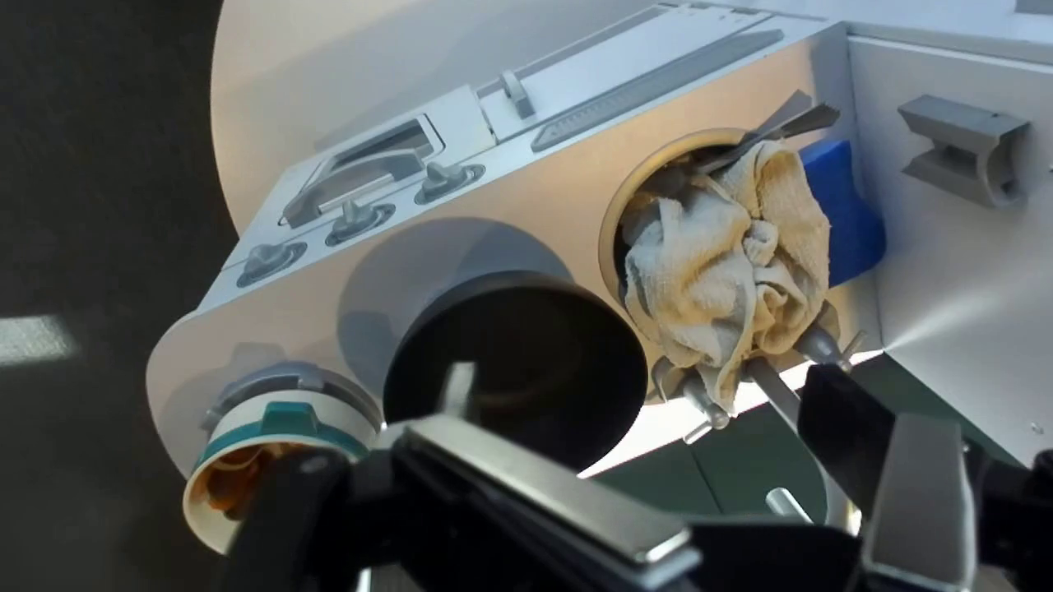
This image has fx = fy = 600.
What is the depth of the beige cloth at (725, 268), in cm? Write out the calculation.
True size ~ 15.5 cm
Edges: (657, 342), (806, 182)
Apparent size = sqrt((806 - 657)**2 + (342 - 182)**2) = 219 px
Distance from the camera = focal length * true size / apparent size = 600 * 15.5 / 219 = 42.5 cm
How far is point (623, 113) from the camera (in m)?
0.41
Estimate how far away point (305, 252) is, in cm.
44.7
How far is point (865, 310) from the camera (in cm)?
52.0
